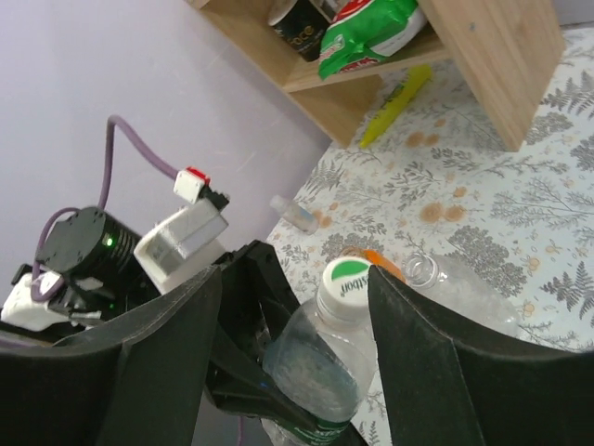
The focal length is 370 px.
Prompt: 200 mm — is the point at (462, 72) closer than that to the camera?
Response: nope

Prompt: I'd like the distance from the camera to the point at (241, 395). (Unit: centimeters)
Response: 25.7 cm

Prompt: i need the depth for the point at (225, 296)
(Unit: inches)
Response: 10.5 in

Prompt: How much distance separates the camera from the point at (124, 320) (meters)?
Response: 0.090 m

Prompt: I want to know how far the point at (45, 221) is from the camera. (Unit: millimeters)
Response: 696 mm

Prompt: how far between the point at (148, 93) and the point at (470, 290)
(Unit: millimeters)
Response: 669 mm

